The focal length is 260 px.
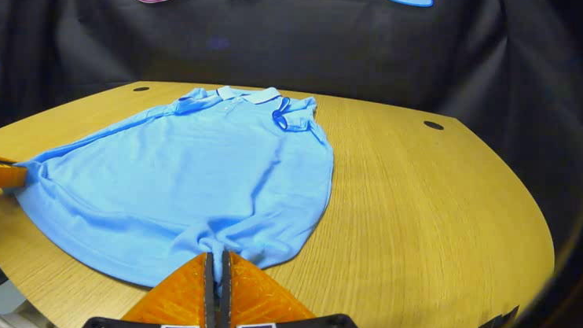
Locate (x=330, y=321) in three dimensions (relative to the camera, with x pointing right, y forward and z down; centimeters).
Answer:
(1.9, 7.4, 6.3)

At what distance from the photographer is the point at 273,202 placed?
0.252m

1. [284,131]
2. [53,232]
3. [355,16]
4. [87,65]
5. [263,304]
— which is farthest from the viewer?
[87,65]

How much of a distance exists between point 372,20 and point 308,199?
2.044 feet

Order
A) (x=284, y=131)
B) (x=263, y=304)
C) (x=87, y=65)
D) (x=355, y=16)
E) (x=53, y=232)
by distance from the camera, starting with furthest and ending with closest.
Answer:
(x=87, y=65) > (x=355, y=16) > (x=284, y=131) > (x=53, y=232) > (x=263, y=304)

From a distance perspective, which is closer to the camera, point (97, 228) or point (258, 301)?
point (258, 301)

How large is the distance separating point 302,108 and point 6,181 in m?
0.522

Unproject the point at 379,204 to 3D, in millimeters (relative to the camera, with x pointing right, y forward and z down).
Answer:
(100, 269, 50)

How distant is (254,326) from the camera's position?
0.229 feet

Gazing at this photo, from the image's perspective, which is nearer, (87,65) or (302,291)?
(302,291)

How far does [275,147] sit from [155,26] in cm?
68.2

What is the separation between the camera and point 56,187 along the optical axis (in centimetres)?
18.8

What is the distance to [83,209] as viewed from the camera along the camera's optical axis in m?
0.176

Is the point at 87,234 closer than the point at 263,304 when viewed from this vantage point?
No

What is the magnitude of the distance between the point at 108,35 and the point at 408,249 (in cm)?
107.4

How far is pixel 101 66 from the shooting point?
27.56 inches

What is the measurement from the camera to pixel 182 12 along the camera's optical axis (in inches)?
23.66

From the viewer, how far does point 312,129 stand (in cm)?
43.0

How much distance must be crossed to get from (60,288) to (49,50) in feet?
3.540

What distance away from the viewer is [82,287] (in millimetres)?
116

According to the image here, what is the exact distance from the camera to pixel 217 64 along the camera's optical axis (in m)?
0.709

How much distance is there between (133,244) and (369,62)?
2.378 ft

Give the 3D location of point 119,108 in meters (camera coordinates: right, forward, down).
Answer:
(-0.392, 0.472, -0.147)
